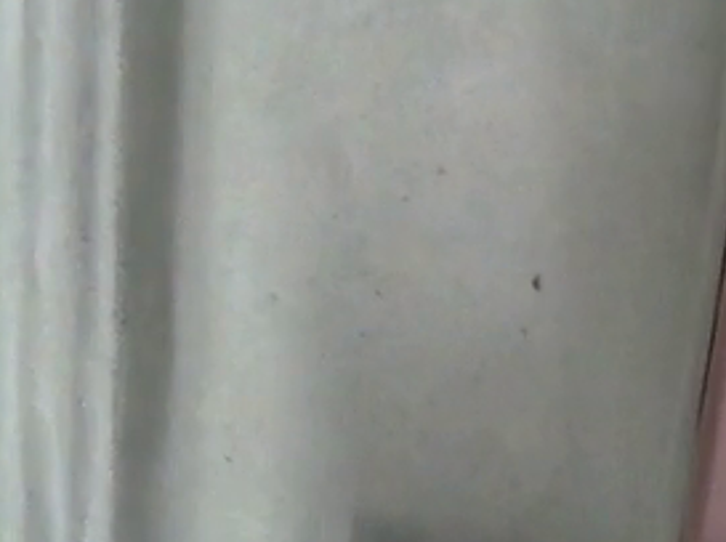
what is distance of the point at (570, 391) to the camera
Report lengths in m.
around 0.119 m
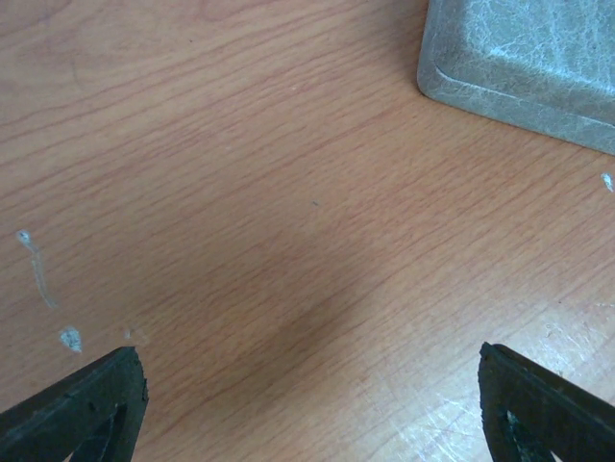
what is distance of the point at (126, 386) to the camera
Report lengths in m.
around 0.086 m
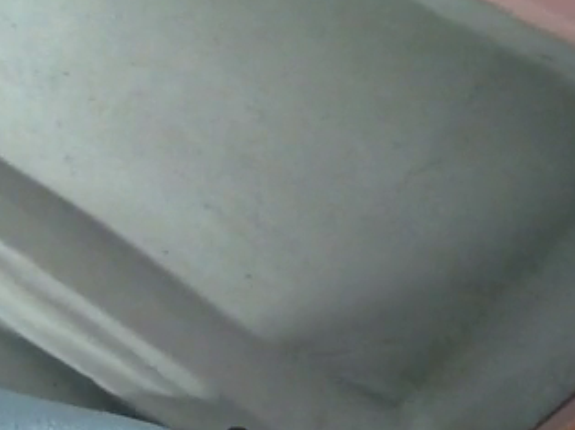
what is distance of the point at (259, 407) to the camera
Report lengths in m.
around 0.097 m
